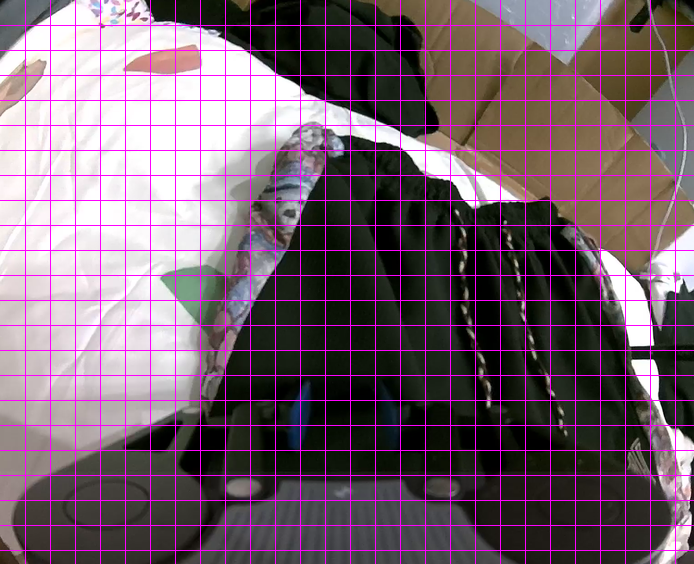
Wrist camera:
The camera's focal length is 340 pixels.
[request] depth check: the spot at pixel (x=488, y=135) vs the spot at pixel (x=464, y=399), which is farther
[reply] the spot at pixel (x=488, y=135)
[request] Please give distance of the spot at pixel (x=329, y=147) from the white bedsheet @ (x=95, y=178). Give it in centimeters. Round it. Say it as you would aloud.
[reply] seventeen centimetres
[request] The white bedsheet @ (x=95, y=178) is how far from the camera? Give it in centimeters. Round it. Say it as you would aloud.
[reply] eighteen centimetres
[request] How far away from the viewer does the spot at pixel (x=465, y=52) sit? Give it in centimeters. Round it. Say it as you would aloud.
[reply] thirty-nine centimetres
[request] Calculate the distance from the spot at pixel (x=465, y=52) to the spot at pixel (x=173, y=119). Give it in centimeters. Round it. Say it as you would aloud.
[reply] forty centimetres
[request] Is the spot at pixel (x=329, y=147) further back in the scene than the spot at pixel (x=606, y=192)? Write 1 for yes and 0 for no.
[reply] 0
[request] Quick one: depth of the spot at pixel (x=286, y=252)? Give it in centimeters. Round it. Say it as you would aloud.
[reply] twenty centimetres
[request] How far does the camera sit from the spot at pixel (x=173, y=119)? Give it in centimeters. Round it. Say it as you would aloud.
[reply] twenty-three centimetres
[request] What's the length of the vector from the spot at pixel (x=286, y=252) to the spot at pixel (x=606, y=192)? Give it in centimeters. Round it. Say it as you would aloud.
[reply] fifty-five centimetres
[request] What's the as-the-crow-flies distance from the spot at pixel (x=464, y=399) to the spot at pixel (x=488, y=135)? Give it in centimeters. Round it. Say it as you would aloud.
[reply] forty-three centimetres
